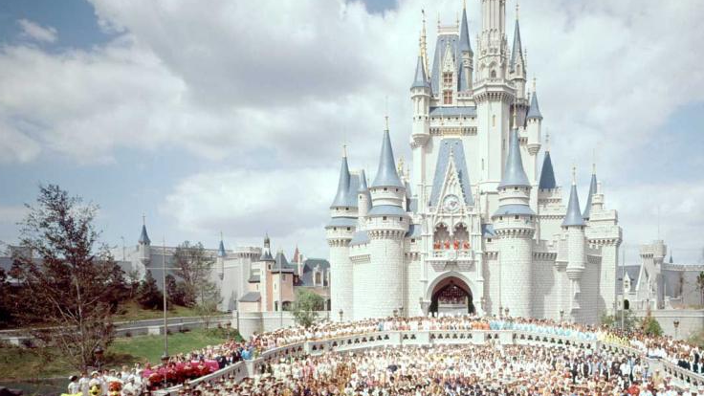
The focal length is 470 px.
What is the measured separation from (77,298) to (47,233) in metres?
3.32

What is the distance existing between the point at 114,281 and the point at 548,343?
85.2ft

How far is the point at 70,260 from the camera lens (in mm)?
24800

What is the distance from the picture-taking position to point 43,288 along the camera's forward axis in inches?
947

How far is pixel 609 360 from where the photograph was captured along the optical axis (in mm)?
21817

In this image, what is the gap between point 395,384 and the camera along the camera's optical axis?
18148 millimetres

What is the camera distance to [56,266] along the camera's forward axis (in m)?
24.6

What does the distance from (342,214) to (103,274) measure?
22179 millimetres

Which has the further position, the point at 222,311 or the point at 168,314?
the point at 222,311

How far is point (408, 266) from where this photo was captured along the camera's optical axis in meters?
39.8

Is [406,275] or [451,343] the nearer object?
[451,343]

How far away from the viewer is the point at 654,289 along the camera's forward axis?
61.2 meters

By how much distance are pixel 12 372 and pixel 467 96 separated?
41.9m

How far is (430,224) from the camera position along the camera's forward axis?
38.9 m

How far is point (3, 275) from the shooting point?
140 ft

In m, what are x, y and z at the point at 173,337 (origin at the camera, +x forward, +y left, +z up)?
(49.49, 17.44, -14.23)

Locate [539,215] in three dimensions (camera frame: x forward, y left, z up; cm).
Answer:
(4081, -1725, -157)

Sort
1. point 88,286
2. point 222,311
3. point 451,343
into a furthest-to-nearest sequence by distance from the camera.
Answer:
point 222,311, point 451,343, point 88,286

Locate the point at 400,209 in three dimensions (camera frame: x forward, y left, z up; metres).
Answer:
(39.54, -4.36, -1.00)

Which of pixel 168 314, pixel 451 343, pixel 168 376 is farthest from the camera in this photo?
pixel 168 314

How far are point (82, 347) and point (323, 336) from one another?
12606 mm

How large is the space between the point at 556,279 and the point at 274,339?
24.3 m

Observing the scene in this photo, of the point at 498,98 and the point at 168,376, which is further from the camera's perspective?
the point at 498,98
